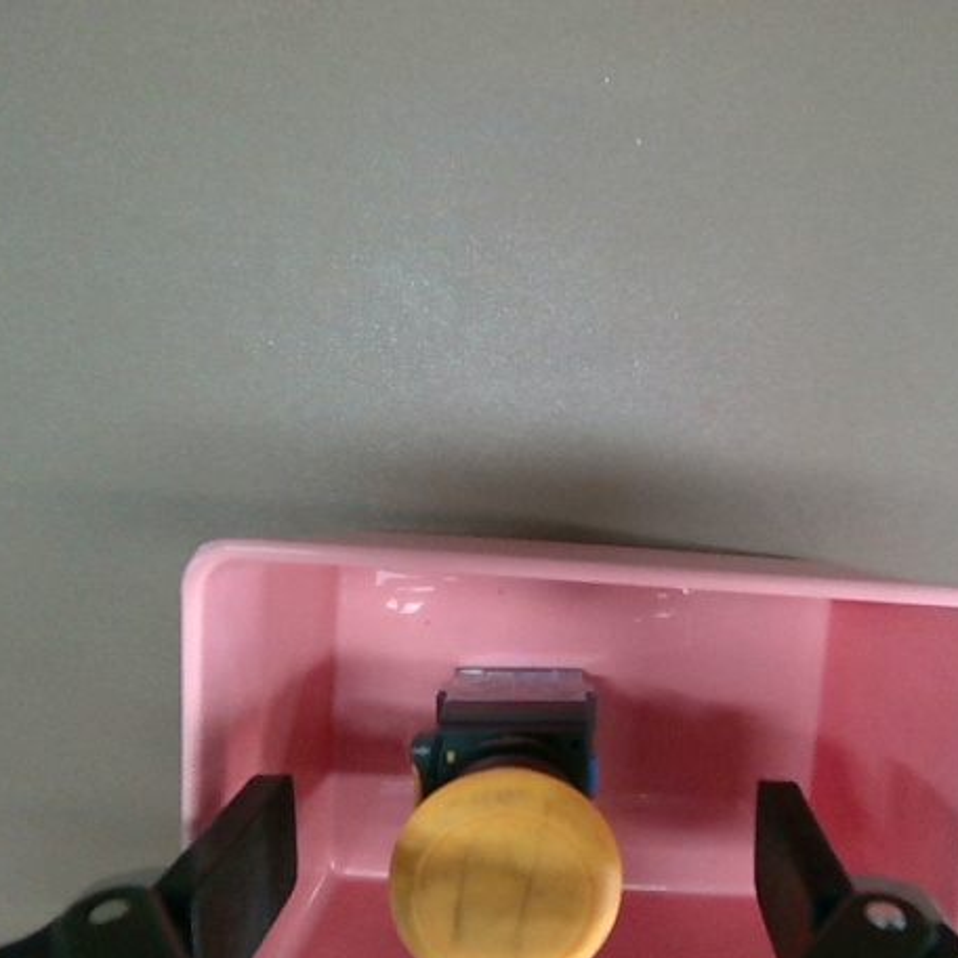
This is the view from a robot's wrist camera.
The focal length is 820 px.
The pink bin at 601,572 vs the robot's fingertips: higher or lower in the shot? Higher.
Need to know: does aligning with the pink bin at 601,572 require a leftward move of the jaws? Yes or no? no
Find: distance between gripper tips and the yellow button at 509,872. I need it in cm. Approximately 3.3 cm.
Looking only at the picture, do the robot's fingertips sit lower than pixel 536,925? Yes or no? No.
